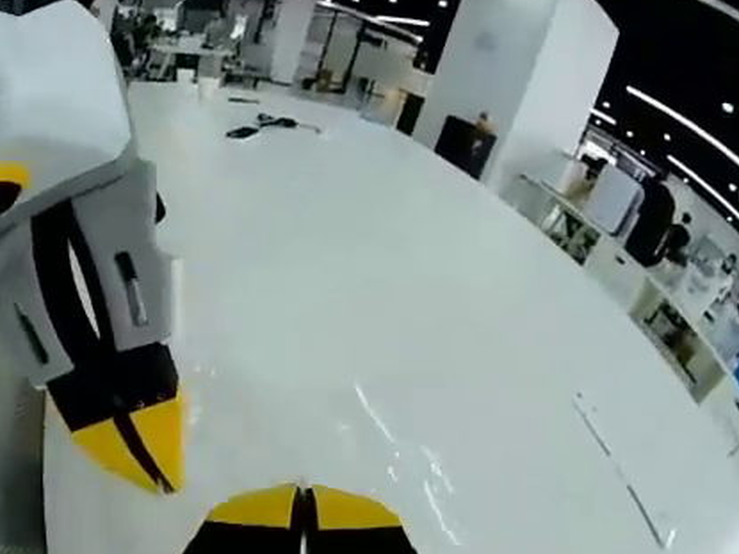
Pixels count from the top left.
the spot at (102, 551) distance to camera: 129 mm
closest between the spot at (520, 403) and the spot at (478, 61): the spot at (520, 403)
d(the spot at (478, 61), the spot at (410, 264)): 2615 mm
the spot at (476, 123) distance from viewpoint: 2445 mm
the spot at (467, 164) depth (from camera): 2445 mm
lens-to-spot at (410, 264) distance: 554 mm
